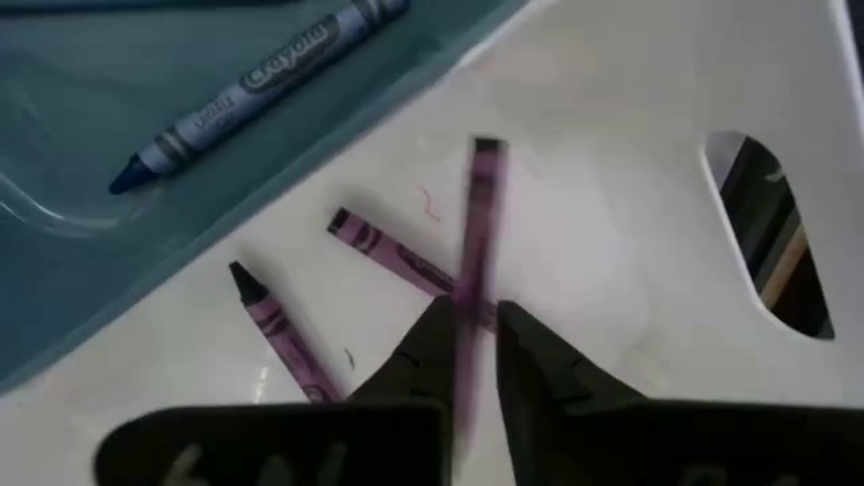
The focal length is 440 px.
Prompt: Which of the gripper's sides, right or left, faces away from the blue crayon at 250,88 from the wrist camera's view?
Response: right

Prompt: If this image is rotated 90 degrees counterclockwise, would the blue crayon at 250,88 end up below or above the gripper?
Response: below

